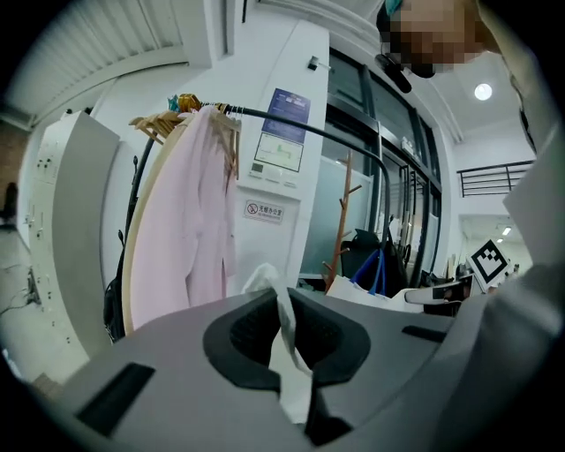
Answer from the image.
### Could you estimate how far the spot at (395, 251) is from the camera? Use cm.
Close to 47.8 cm.

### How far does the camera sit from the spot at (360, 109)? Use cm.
Roughly 155.1 cm from the viewpoint.

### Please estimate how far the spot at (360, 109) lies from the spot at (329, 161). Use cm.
It comes to 136.9 cm.

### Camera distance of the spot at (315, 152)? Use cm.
86.9 cm or so.

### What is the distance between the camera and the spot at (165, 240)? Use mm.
The depth is 154 mm.

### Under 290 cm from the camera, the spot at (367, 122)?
Yes

